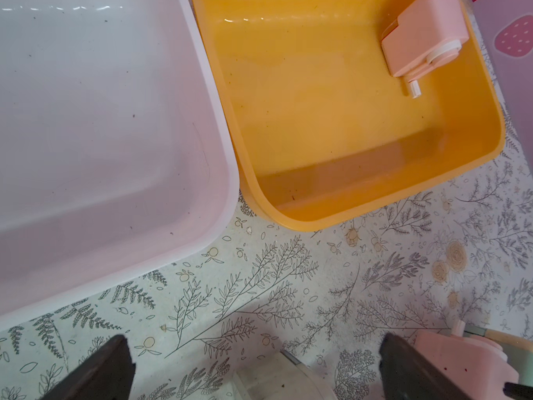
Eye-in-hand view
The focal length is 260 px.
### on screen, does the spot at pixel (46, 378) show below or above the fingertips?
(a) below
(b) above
a

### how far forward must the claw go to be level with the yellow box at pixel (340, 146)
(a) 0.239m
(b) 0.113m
a

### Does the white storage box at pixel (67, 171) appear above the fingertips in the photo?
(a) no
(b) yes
b

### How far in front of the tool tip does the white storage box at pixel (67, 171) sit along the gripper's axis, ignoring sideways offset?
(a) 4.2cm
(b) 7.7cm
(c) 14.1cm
c

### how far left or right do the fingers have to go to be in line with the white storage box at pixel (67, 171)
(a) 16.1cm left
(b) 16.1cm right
a

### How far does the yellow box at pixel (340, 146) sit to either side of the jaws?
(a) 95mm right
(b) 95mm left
a

